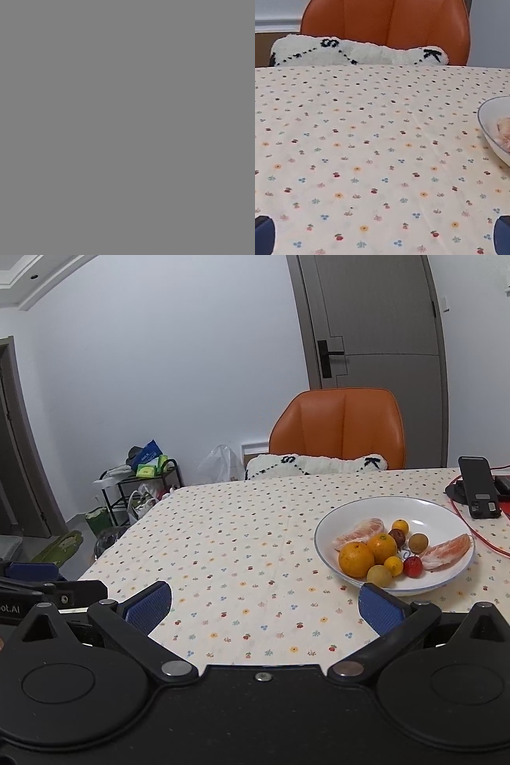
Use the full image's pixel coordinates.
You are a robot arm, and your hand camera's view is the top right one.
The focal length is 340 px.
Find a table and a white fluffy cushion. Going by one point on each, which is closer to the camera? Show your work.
Table: pixel (309, 153), depth: about 38.8 cm
White fluffy cushion: pixel (359, 51), depth: about 86.6 cm
Depths: 38.8 < 86.6
Closer to the camera: table
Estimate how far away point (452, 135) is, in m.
0.456
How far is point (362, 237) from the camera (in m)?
0.294
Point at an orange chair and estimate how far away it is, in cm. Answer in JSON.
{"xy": [388, 14], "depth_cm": 94.0}
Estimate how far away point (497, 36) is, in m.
1.655
